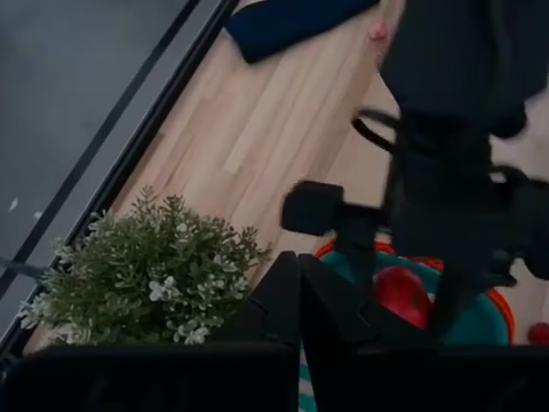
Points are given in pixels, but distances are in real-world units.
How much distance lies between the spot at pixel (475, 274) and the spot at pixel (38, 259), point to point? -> Around 180.5 cm.
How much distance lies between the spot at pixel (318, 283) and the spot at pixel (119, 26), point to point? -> Around 248.4 cm.
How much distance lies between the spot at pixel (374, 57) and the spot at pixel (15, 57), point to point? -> Around 253.3 cm.
